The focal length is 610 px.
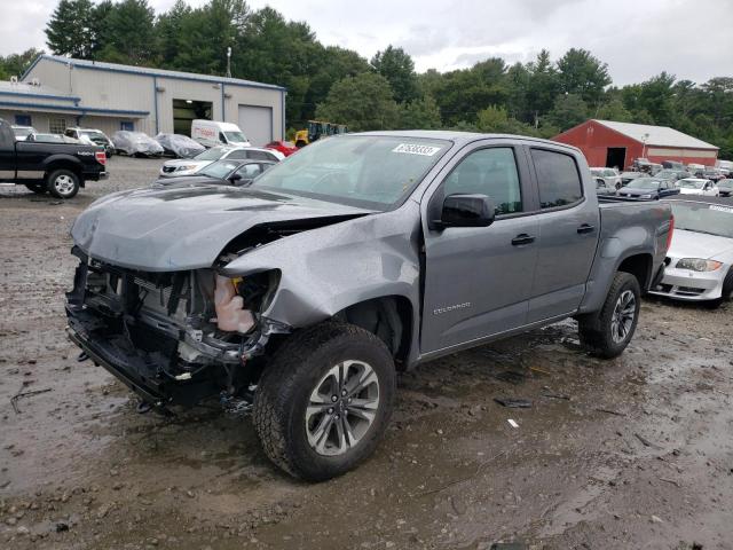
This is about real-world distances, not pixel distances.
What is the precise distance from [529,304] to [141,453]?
9.27ft

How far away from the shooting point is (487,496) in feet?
11.0

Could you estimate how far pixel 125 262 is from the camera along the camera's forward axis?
122 inches

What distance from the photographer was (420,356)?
12.5 ft

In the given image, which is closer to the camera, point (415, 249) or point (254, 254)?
point (254, 254)

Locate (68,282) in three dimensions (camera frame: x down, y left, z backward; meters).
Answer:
(0.09, 3.52, -7.24)

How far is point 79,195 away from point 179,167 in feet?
9.74

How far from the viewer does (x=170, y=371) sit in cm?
307

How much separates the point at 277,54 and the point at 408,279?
8223 centimetres

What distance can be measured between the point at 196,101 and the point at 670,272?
46816 millimetres

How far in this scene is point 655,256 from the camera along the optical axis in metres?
5.91

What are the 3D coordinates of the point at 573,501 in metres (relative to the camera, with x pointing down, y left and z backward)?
(1.25, -1.14, -3.39)

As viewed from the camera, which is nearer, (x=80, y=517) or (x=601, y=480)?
(x=80, y=517)

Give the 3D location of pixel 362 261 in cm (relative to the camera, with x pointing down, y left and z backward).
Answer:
(-7, 2, -332)

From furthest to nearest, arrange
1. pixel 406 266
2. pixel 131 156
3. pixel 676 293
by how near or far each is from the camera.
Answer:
1. pixel 131 156
2. pixel 676 293
3. pixel 406 266

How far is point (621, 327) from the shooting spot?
5.80 meters

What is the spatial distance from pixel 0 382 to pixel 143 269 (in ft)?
7.26

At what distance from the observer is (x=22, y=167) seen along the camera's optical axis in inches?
547

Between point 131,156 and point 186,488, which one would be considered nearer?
point 186,488

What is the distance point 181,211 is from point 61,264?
5845 millimetres

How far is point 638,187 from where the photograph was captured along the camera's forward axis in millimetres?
26094

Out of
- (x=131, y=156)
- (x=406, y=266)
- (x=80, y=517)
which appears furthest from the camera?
(x=131, y=156)

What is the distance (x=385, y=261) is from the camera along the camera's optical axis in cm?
343
